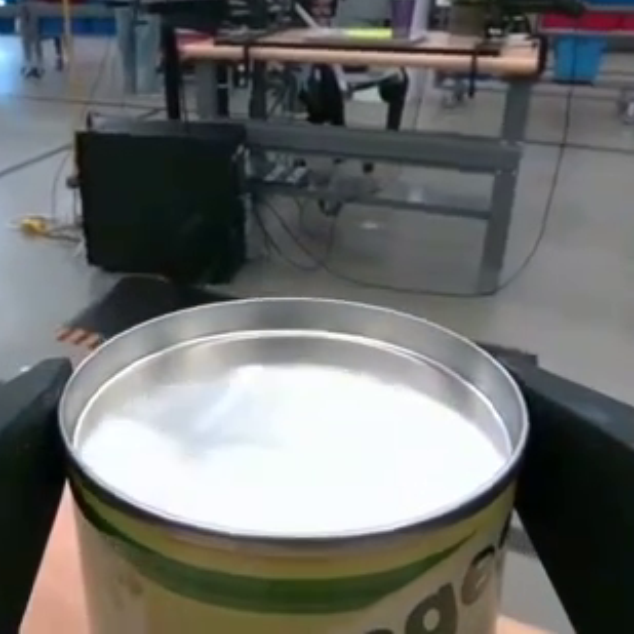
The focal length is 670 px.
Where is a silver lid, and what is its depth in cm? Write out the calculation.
Pixel: (278, 417)
Opposite edges: (62, 419), (524, 419)
Apparent size = 524 - 62 = 462 px
Real size ≈ 6.5 cm
Depth = focal length × real size / apparent size = 670 × 6.5 / 462 = 9.4 cm
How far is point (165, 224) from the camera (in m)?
2.59
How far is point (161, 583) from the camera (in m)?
0.08
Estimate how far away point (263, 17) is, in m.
2.65
